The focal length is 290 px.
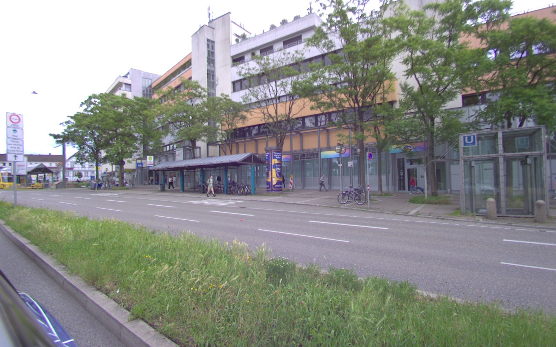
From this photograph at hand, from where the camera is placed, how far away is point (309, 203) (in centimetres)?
1880

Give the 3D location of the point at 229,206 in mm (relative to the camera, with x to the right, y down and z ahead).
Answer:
(-2941, 2157, 19040)

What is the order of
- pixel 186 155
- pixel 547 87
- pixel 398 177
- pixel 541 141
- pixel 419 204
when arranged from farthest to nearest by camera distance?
1. pixel 186 155
2. pixel 398 177
3. pixel 419 204
4. pixel 547 87
5. pixel 541 141

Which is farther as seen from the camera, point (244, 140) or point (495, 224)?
point (244, 140)

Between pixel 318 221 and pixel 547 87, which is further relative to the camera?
pixel 547 87

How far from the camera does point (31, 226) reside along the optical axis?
7.61 meters

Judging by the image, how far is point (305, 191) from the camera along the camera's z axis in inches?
1176

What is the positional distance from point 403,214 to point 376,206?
11.0 feet

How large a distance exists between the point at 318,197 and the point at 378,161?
5755 mm

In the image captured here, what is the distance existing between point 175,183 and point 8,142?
32.4 metres

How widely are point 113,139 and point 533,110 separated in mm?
41856

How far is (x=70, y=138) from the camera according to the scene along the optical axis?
41746 millimetres

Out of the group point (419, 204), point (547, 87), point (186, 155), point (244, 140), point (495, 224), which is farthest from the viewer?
point (186, 155)

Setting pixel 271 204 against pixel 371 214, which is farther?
pixel 271 204

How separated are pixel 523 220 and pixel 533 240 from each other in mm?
3956

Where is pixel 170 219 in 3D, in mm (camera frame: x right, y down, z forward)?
(-4111, 1805, 11503)

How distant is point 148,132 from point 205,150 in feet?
28.2

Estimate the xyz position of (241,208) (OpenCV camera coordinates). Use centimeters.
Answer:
(-187, 209, 1705)

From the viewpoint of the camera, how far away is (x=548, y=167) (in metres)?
10.9

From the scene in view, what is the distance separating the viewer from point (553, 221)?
1021 centimetres

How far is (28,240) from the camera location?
6.29 meters

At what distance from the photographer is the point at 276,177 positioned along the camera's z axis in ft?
82.5

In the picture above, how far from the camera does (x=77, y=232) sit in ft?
20.1
